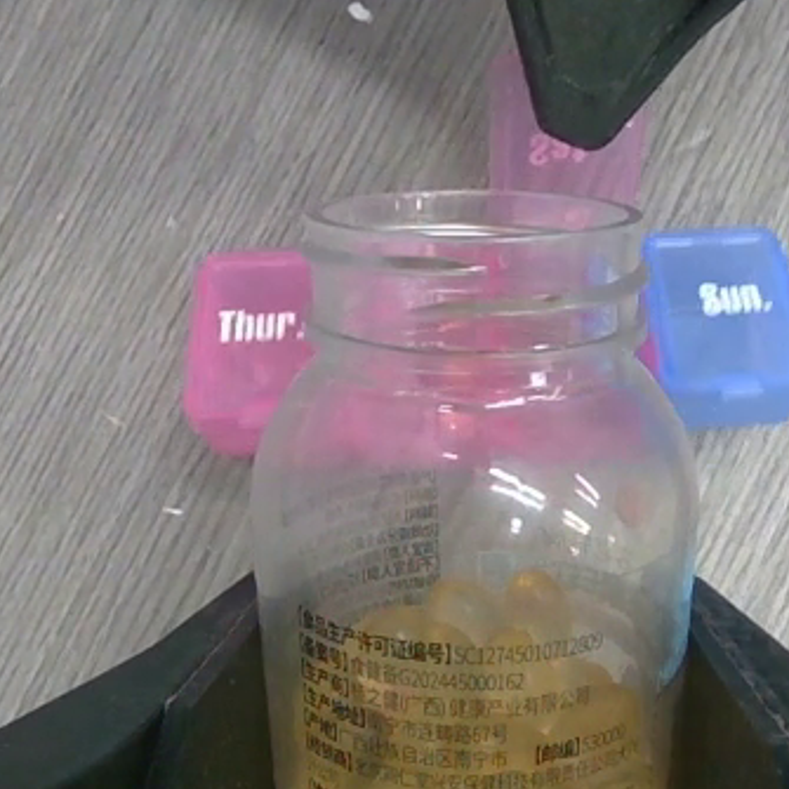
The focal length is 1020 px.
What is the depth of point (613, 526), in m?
0.10
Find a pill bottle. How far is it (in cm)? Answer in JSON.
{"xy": [472, 462], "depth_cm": 9.4}
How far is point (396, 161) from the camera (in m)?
0.22
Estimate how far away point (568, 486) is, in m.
0.10
